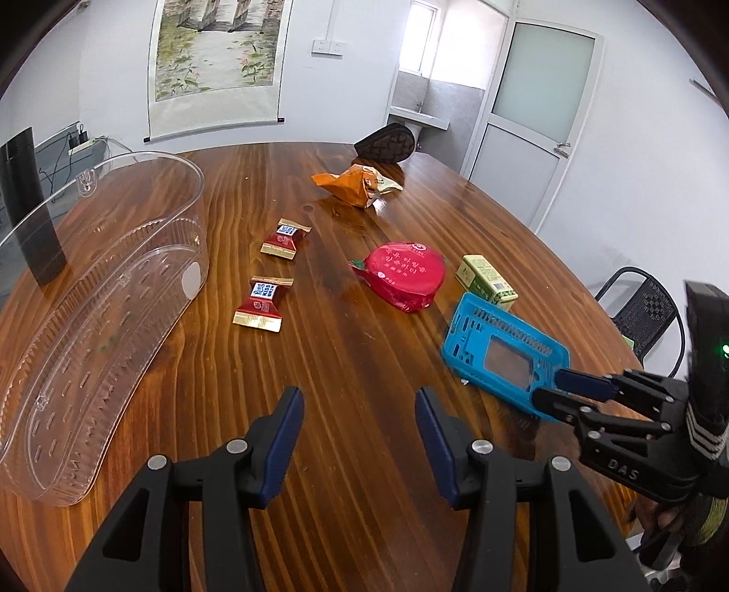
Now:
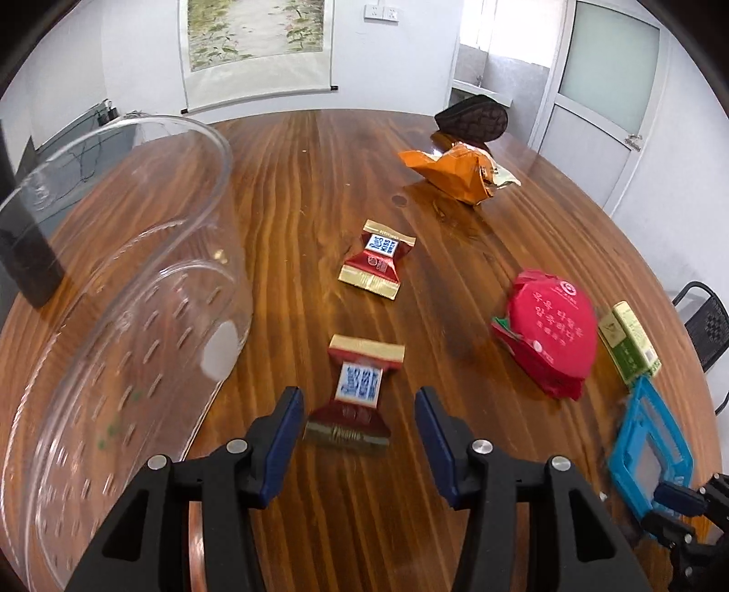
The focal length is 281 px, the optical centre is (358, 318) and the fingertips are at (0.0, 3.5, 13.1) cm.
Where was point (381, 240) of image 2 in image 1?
[286, 228]
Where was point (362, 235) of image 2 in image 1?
[276, 227]
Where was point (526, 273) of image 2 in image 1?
[390, 243]
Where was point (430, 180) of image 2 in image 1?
[335, 194]
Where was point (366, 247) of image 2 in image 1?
[276, 232]
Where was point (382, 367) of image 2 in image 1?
[277, 284]
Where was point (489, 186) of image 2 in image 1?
[373, 192]
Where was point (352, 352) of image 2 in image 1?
[262, 280]
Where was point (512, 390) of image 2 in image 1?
[371, 311]
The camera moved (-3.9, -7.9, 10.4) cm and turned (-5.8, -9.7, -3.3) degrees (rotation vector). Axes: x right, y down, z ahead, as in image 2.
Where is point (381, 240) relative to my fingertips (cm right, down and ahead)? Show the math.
Same point in image 1: (286, 228)
Lens distortion: too large to triangulate
Estimated depth: about 18.5 cm
Right of the camera: about 1.5 cm
Down from the camera: about -5.3 cm
Offset = (right, down, depth) - fingertips = (1.5, -5.3, 18.5) - (0.0, 3.5, 13.1) = (1.5, -8.8, 5.4) cm
Between the fingers? no
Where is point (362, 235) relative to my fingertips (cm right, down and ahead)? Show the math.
Same point in image 1: (276, 227)
Lens distortion: too large to triangulate
Estimated depth: about 20.1 cm
Right of the camera: about 0.3 cm
Down from the camera: about -6.1 cm
Offset = (right, down, depth) - fingertips = (0.3, -6.1, 20.1) - (0.0, 3.5, 13.1) = (0.3, -9.6, 7.0) cm
Between the fingers? no
